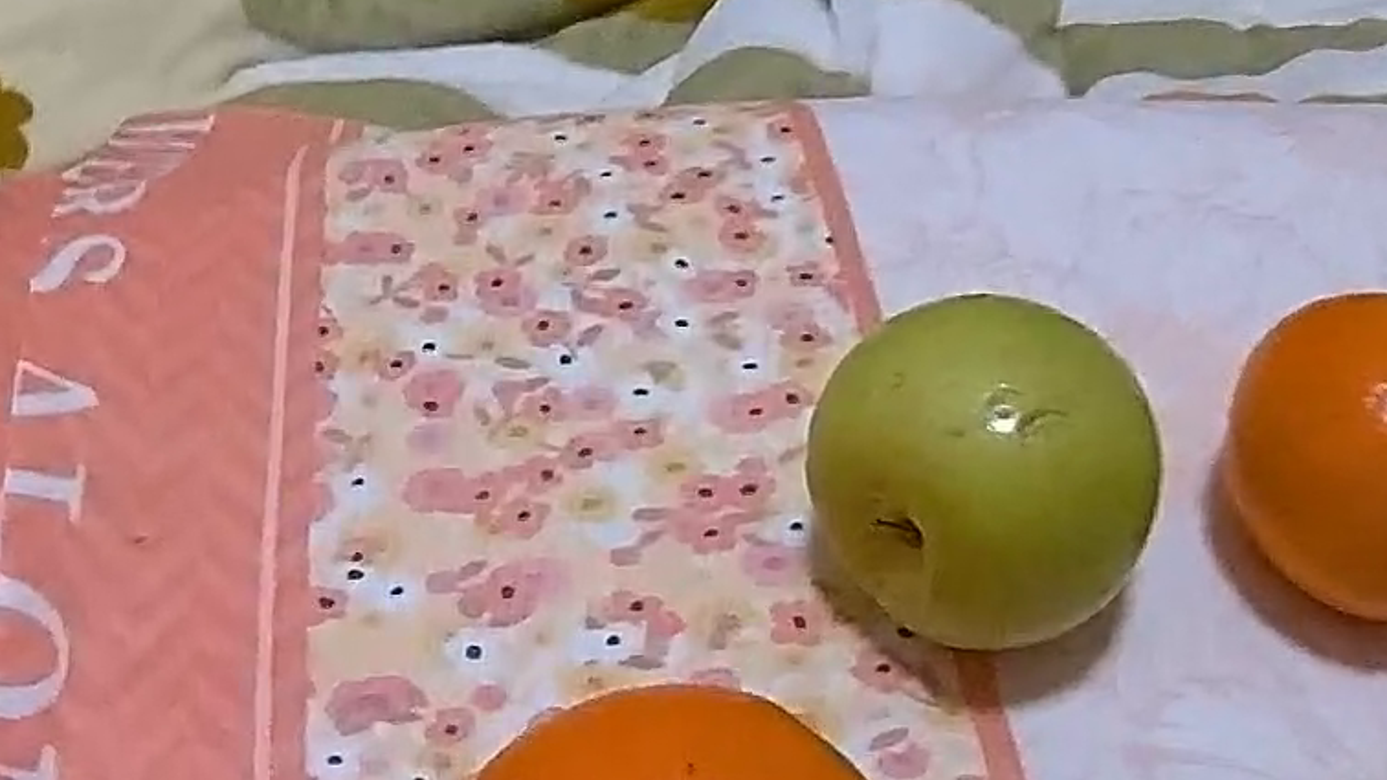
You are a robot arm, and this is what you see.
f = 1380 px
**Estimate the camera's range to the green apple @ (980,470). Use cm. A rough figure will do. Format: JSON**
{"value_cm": 19}

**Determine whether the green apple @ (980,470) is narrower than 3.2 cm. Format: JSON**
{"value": false}

